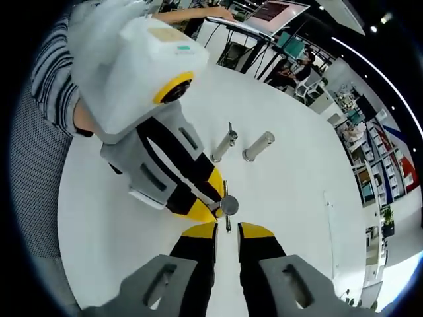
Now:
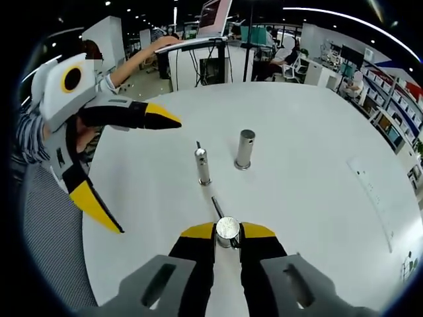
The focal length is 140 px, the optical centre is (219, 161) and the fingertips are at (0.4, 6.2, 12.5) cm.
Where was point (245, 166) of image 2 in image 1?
[250, 159]
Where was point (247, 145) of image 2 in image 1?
[264, 145]
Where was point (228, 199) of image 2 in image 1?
[231, 183]
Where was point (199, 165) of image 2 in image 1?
[225, 144]
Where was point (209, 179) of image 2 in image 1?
[220, 159]
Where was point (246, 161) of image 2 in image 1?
[253, 155]
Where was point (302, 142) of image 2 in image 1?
[297, 160]
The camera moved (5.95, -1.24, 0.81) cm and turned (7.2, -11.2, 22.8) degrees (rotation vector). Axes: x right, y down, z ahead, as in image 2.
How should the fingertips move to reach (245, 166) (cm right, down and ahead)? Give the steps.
Same point in image 1: (250, 159)
Lens distortion: small
Without the rotation = (250, 159) rotated by (-7.2, 11.2, -22.8) degrees = (280, 158)
Shift in x = 280 - 245 = 35 px
Pixels from centre = 280 - 219 = 61 px
Depth = (focal length * move right - pixels from centre * move ahead) / shift = (140 * 5.95 - 61 * 0.81) / 35 = (833 - 49.41) / 35 = 783.59 / 35 = 22.4 cm
Right of the camera = (x - centre x) * depth / focal length = (245 - 219) * 22.4 / 140 = 4.2 cm
Down from the camera = (y - centre y) * depth / focal length = (166 - 161) * 22.4 / 140 = 0.8 cm
Offset = (right, down, depth) - fingertips = (4.2, 0.8, 22.4) - (0.4, 6.2, 12.5) = (3.8, -5.4, 9.9) cm
Between the fingers? no
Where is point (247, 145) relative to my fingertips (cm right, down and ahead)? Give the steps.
Same point in image 1: (264, 145)
Lens distortion: small
Without the rotation = (264, 145) rotated by (-7.2, 11.2, -22.8) degrees = (288, 139)
Shift in x = 288 - 247 = 41 px
Pixels from centre = 288 - 219 = 69 px
Depth = (focal length * move right - pixels from centre * move ahead) / shift = (140 * 5.95 - 69 * 0.81) / 41 = (833 - 55.89) / 41 = 777.11 / 41 = 19.0 cm
Right of the camera = (x - centre x) * depth / focal length = (247 - 219) * 19.0 / 140 = 3.8 cm
Down from the camera = (y - centre y) * depth / focal length = (145 - 161) * 19.0 / 140 = -2.2 cm
Offset = (right, down, depth) - fingertips = (3.8, -2.2, 19.0) - (0.4, 6.2, 12.5) = (3.4, -8.4, 6.5) cm
Between the fingers? no
